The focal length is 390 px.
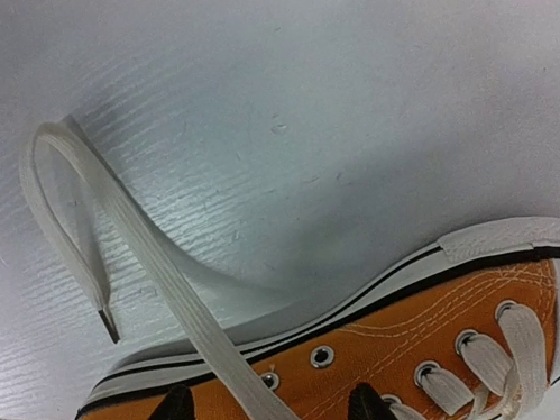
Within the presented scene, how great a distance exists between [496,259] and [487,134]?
56 mm

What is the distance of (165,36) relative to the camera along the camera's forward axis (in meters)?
0.137

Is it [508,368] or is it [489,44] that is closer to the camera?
[508,368]

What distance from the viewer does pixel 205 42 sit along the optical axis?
0.138 metres

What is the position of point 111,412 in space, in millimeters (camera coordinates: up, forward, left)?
(-78, 125, 64)

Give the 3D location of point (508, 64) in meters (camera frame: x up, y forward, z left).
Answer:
(0.063, 0.140, -0.100)

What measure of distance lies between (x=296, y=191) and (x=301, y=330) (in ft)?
0.181

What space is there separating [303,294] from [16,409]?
0.594 feet

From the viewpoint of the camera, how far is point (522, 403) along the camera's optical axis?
105mm

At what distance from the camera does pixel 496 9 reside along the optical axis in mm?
136

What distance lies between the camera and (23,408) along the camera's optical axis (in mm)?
167

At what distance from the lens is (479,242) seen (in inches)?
5.06

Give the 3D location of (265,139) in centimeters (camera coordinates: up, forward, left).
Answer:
(2.6, 14.4, 0.5)

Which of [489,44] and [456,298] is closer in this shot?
[456,298]

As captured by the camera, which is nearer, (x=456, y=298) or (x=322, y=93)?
(x=456, y=298)

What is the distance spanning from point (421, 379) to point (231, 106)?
0.384ft

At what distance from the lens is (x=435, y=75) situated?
14.1cm

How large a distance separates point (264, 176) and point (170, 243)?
0.046m

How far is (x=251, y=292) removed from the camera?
15.4 cm

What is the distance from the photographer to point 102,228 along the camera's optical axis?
149 millimetres

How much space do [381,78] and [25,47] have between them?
0.154 m
